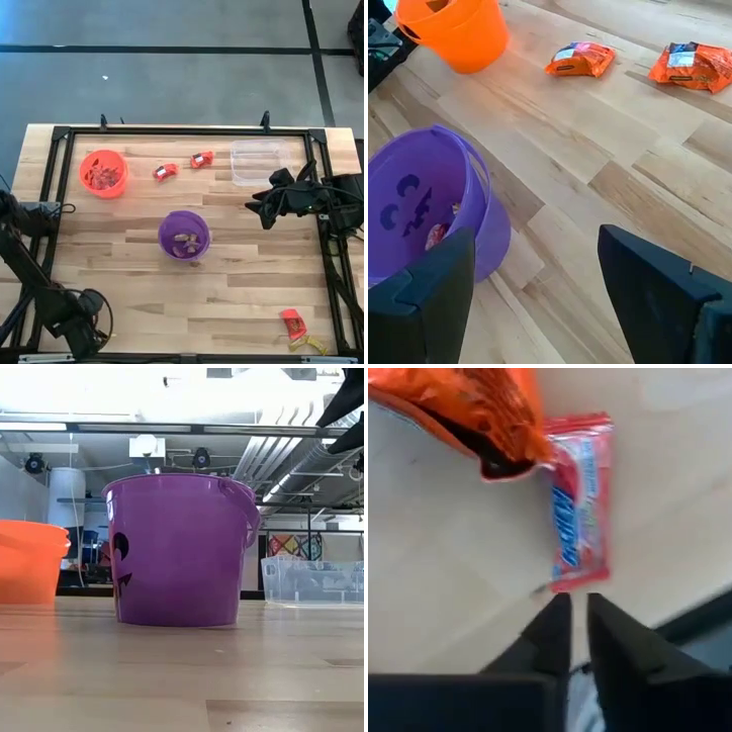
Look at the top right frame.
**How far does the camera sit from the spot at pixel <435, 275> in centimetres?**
6.8

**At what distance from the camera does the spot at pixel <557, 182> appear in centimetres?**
36.7

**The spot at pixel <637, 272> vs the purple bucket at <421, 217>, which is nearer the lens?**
spot at pixel <637, 272>

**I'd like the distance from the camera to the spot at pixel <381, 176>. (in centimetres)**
32.5

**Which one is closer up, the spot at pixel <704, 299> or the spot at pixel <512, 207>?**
spot at pixel <704, 299>

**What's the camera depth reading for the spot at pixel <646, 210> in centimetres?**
32.1

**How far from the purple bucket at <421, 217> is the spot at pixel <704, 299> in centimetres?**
36.1

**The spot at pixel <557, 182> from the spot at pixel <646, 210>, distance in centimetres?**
9.8

